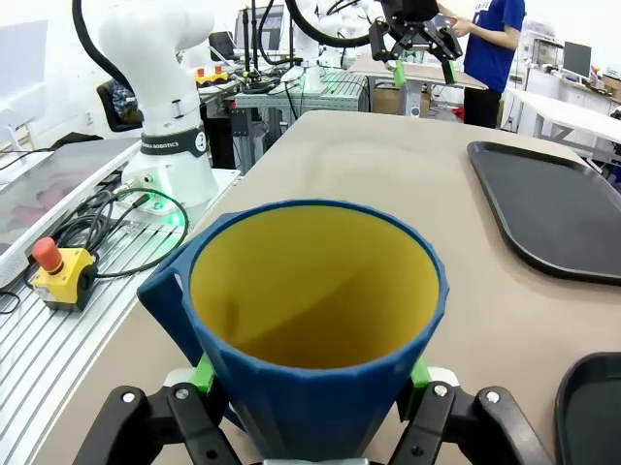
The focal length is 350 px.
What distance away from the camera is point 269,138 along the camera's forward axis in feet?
6.977

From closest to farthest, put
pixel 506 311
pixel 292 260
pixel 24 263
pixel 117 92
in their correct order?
pixel 292 260
pixel 506 311
pixel 24 263
pixel 117 92

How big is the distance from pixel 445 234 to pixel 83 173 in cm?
76.7

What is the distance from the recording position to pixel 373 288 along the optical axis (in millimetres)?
128

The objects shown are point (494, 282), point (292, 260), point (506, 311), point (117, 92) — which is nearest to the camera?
point (292, 260)

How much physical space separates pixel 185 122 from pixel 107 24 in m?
0.226

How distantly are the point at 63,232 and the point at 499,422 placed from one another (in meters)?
0.707

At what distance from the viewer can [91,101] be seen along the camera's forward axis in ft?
7.953

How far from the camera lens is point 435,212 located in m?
0.368

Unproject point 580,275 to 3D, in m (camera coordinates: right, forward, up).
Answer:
(0.252, 0.258, -0.032)

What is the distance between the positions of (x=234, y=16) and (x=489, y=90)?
3234mm

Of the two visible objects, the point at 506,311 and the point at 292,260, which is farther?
the point at 506,311

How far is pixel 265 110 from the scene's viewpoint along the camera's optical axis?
6.594 feet

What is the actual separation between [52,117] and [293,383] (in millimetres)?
3050

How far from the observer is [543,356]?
8.07 inches

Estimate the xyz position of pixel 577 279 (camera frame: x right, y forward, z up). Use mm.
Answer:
(254, 264, -36)

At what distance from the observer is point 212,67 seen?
1.676 m

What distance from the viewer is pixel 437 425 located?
78 millimetres

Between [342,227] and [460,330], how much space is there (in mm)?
160

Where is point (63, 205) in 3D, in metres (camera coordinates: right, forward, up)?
(-0.486, 0.563, 0.070)

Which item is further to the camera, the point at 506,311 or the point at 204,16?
the point at 204,16

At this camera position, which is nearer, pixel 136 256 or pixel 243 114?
pixel 136 256

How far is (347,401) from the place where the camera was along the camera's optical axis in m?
0.078
